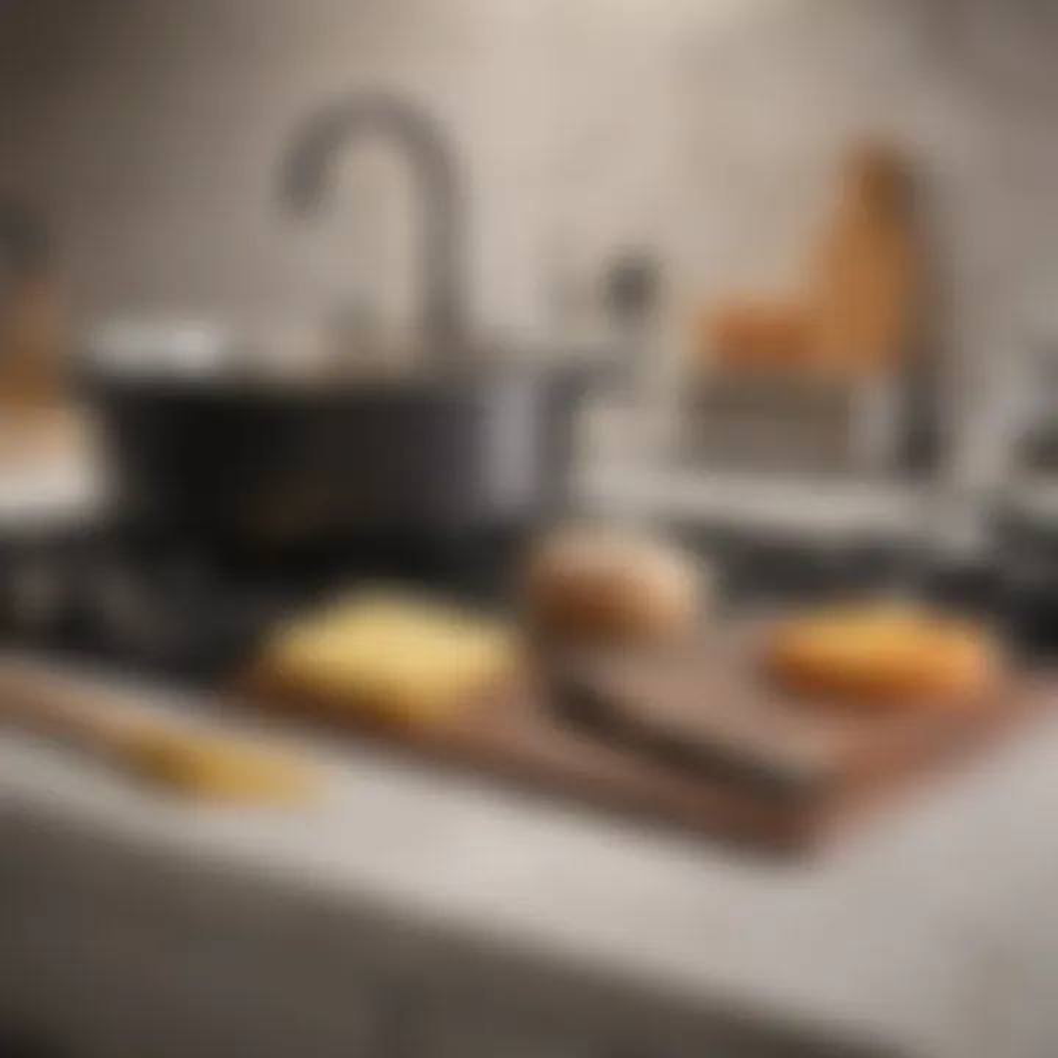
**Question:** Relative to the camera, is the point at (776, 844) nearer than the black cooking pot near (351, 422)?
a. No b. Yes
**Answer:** b. Yes

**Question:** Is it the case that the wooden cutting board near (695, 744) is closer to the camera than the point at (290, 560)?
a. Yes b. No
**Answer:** a. Yes

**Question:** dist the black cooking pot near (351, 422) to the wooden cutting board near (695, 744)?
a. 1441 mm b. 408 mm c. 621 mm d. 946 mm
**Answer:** b. 408 mm

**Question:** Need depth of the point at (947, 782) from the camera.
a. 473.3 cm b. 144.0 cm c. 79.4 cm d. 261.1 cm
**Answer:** b. 144.0 cm

